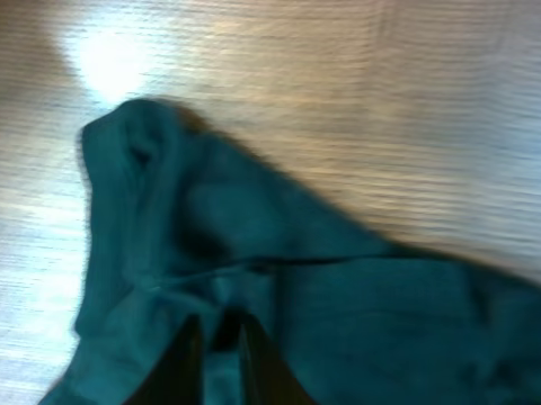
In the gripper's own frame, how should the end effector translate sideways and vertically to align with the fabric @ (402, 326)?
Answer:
Right by 6.7 centimetres, down by 2.8 centimetres.
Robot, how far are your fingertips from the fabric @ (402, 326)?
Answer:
Approximately 7.9 centimetres.
